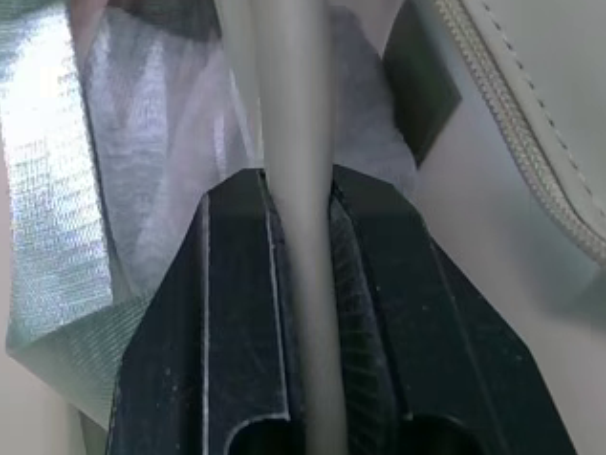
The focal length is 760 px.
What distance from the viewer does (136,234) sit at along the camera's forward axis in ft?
0.43

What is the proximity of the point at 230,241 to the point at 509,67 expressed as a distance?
4.2 centimetres

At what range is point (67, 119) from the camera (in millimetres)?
146

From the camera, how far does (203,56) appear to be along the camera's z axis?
13.1 centimetres

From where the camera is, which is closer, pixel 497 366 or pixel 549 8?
pixel 497 366

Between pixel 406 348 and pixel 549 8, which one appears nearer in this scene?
pixel 406 348

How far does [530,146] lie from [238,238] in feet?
0.12

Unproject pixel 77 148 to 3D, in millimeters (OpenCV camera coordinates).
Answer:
(-44, -15, 142)

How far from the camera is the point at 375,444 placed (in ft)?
0.21

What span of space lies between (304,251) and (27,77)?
0.10 metres

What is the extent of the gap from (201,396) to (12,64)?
0.392 feet

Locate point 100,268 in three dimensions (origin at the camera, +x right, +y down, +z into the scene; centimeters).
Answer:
(-3.5, 0.7, 12.8)

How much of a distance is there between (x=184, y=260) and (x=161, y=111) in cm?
7.0

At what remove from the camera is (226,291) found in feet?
0.23

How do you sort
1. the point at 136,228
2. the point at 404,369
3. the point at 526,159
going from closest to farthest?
the point at 404,369
the point at 526,159
the point at 136,228

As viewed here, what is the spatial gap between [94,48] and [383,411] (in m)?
0.11

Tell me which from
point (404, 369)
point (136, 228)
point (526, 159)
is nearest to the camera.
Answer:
point (404, 369)

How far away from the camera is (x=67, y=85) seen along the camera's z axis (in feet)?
0.49

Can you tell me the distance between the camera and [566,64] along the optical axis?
0.09 m

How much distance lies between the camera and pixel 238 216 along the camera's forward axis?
0.252 ft

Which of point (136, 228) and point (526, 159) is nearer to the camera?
point (526, 159)

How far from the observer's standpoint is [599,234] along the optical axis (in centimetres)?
8.8

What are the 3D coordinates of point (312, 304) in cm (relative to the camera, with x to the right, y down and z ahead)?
(0.1, 0.7, 7.4)
